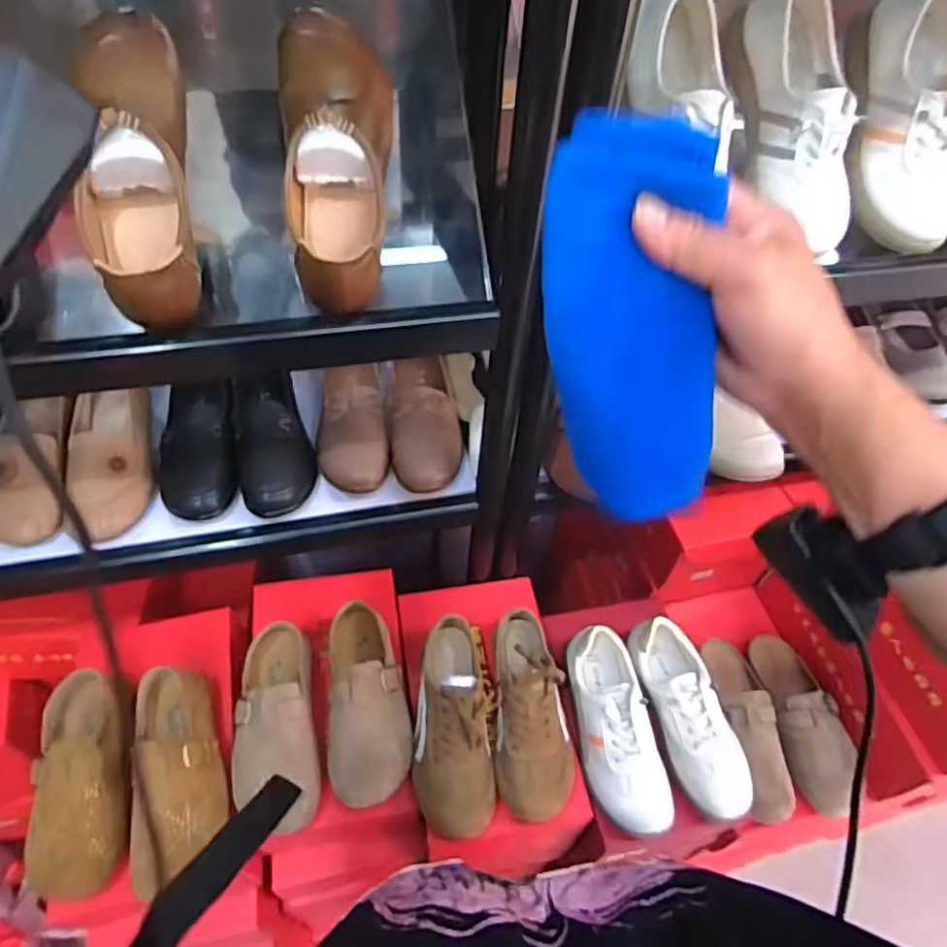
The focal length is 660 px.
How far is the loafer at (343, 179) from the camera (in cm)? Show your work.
Edge pixels: (336, 17), (336, 315)
Physical size parallel to the image plane ~ 23.2 cm
Size in the image = 315 - 17 = 298 px
Depth = focal length * physical size / size in the image = 660 * 23.2 / 298 = 51.4 cm
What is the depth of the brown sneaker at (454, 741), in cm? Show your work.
Edge pixels: (437, 622), (460, 840)
Physical size parallel to the image plane ~ 24.5 cm
Size in the image = sqrt((460 - 437)**2 + (840 - 622)**2) = 219 px
Depth = focal length * physical size / size in the image = 660 * 24.5 / 219 = 73.8 cm
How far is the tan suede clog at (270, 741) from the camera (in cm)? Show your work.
Edge pixels: (276, 622), (276, 834)
Physical size parallel to the image plane ~ 23.1 cm
Size in the image = 834 - 622 = 212 px
Depth = focal length * physical size / size in the image = 660 * 23.1 / 212 = 71.9 cm
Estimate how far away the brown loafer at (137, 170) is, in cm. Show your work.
Edge pixels: (121, 10), (147, 328)
Physical size parallel to the image plane ~ 23.9 cm
Size in the image = sqrt((147 - 121)**2 + (328 - 10)**2) = 319 px
Depth = focal length * physical size / size in the image = 660 * 23.9 / 319 = 49.4 cm
